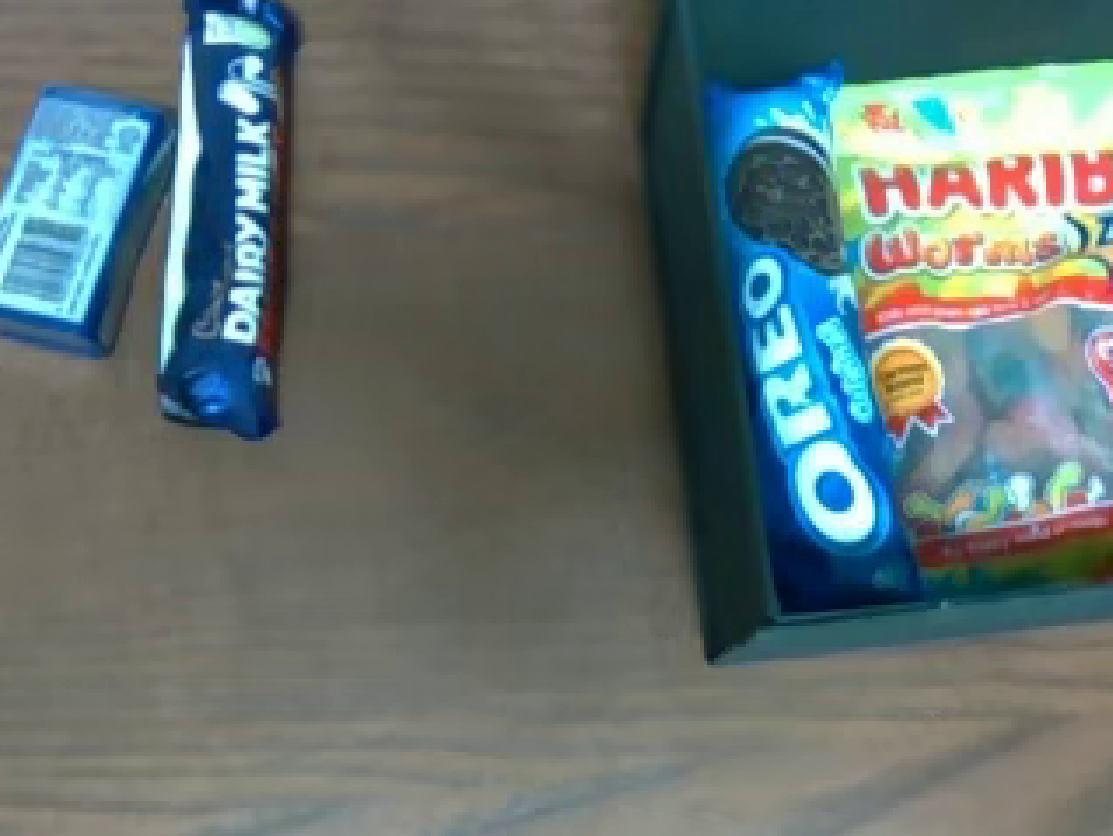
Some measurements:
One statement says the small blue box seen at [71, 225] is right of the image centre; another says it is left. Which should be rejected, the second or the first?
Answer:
The first.
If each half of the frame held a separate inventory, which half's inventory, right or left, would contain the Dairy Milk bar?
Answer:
Left.
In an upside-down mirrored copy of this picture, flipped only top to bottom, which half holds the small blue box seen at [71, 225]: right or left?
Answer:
Left.
